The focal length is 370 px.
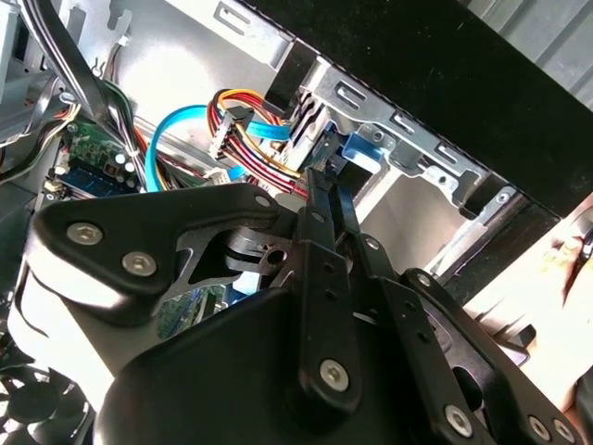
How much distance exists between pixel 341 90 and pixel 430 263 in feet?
0.303

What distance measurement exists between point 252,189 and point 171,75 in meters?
0.217

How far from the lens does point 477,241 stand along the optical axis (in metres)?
0.160

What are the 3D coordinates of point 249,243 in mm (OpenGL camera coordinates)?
(-14, -7, -113)

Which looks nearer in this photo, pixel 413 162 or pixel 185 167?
pixel 413 162

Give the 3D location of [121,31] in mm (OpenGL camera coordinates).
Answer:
(-104, 113, -217)

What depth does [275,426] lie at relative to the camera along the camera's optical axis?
0.194ft

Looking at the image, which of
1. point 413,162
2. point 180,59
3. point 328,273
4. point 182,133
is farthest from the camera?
point 182,133

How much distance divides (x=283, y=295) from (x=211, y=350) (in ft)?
0.082

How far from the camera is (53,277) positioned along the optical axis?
0.068 m

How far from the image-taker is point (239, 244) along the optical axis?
4.43 inches

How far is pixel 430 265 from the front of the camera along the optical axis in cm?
17.2

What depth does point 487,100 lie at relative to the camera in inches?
4.98

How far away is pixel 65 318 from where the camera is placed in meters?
0.068

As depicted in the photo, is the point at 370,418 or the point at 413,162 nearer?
the point at 370,418

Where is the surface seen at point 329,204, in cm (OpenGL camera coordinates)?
(1.3, 0.6, -14.6)

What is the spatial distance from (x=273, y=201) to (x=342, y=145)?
2.00 inches

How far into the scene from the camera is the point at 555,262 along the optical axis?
1.170ft

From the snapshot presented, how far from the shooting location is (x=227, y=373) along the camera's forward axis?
0.063 m

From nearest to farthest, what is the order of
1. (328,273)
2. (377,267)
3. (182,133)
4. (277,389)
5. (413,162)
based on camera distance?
(277,389), (328,273), (377,267), (413,162), (182,133)

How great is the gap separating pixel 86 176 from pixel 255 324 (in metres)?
0.282

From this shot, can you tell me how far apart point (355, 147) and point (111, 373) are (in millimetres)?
117
